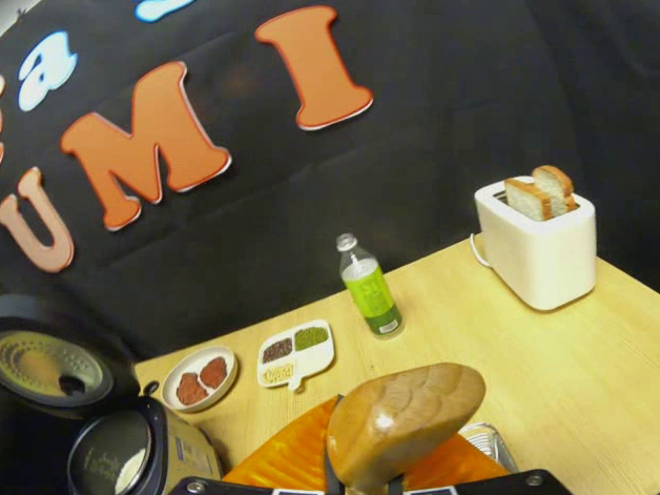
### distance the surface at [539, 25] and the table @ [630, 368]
870 millimeters

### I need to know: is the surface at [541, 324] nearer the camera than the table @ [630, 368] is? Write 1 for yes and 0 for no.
0

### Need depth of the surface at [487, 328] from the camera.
475 millimeters

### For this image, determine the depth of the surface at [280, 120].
660 millimeters

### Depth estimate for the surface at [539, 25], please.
539 millimeters

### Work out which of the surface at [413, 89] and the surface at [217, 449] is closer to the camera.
the surface at [217, 449]

